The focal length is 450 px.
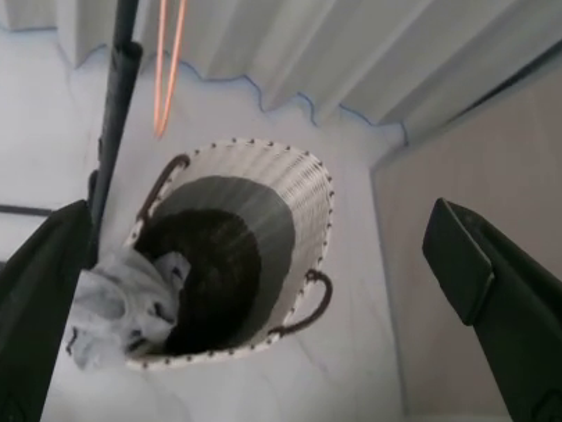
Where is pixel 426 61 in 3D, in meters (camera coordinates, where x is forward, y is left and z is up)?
(1.376, -0.418, 0.433)

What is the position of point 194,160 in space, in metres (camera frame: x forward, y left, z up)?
(0.799, 0.155, 0.091)

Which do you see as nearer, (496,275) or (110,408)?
(496,275)

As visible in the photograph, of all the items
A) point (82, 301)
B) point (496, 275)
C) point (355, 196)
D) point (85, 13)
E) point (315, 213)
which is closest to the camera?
point (496, 275)

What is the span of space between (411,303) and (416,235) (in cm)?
20.3

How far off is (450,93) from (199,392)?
1.187 meters

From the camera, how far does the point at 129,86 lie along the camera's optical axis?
525mm

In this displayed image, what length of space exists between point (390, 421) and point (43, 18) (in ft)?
4.940

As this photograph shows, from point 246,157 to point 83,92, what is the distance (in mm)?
630

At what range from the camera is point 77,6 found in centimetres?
107.3

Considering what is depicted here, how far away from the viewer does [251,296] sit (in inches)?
43.15

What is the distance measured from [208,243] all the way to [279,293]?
0.320 metres

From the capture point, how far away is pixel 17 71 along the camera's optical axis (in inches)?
45.89

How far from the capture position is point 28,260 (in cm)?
14.6

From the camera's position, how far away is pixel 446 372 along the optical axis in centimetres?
123.7

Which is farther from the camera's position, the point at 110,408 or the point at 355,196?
the point at 355,196

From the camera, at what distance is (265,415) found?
3.781ft

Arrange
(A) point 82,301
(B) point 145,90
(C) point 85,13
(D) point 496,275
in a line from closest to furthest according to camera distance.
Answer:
(D) point 496,275 < (A) point 82,301 < (C) point 85,13 < (B) point 145,90

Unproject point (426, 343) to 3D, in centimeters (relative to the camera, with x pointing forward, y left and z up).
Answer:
(130.5, -40.5, -37.3)

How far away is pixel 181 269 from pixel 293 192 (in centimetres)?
34.9

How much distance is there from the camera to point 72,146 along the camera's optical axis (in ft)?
3.820

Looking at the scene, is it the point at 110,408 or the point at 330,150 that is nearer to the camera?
the point at 110,408

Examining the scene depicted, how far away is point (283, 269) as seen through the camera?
0.989 metres
